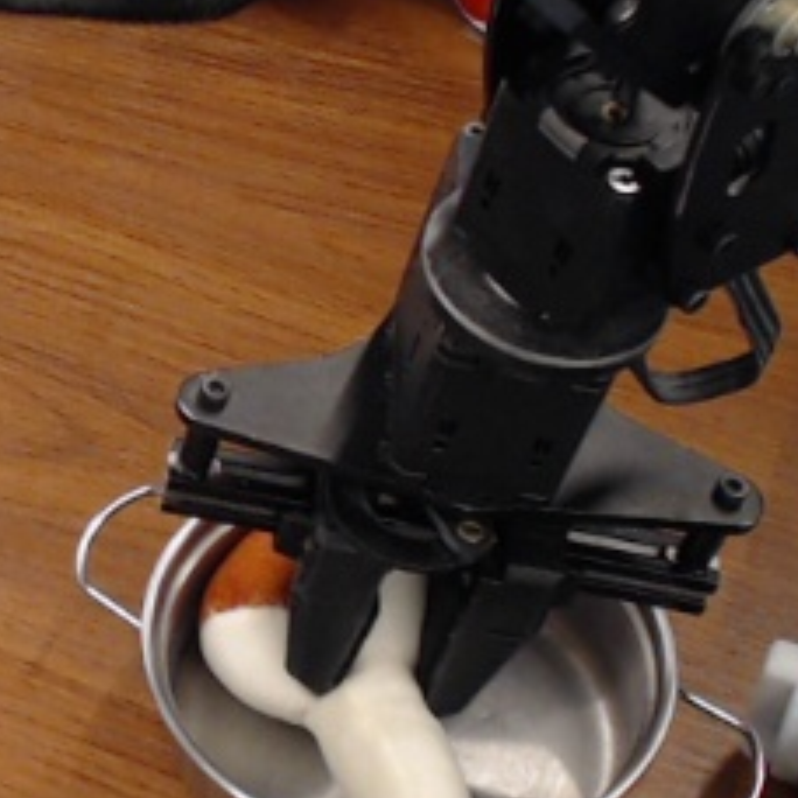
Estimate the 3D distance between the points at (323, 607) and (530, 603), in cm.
3.7
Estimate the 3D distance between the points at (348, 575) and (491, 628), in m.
0.03
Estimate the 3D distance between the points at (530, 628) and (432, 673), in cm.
3.6
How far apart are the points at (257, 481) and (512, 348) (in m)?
0.07
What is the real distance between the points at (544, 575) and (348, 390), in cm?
4.7
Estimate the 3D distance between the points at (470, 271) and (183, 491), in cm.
7.4
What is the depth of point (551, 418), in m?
0.34
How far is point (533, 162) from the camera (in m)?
0.31
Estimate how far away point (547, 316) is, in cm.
31.9
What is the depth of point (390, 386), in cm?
37.4
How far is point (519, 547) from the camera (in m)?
0.37
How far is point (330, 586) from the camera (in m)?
0.38
